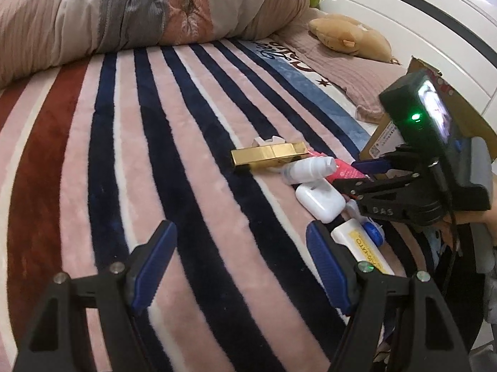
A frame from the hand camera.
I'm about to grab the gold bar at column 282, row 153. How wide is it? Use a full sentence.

Measured across, the gold bar at column 282, row 153 comes to 2.4 centimeters.

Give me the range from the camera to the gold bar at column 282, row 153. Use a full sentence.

The picture puts the gold bar at column 282, row 153 at a depth of 23.1 centimeters.

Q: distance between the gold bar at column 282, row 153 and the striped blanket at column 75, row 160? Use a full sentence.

The Euclidean distance from the gold bar at column 282, row 153 to the striped blanket at column 75, row 160 measures 23.1 centimeters.

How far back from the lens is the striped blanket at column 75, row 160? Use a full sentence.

Relative to the camera, the striped blanket at column 75, row 160 sits at a depth of 18.9 centimeters.

